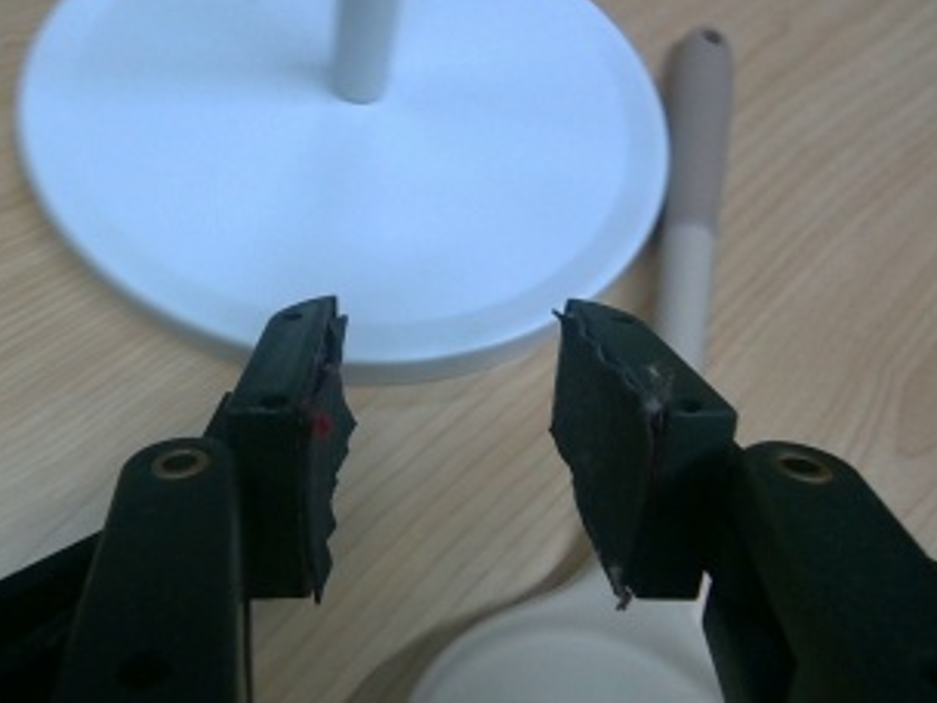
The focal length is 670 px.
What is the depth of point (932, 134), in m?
0.26
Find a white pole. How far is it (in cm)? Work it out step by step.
Position in the image: (362, 26)
Endpoints: (336, 26), (391, 35)
Span in pixels = √((391 − 336)² + (35 − 26)²) = 56 px
True span ≈ 1.7 cm
Depth = focal length × true span ÷ span in pixels = 670 × 1.7 ÷ 56 = 20.3 cm
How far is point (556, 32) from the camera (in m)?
0.25
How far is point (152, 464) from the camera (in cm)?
7.2
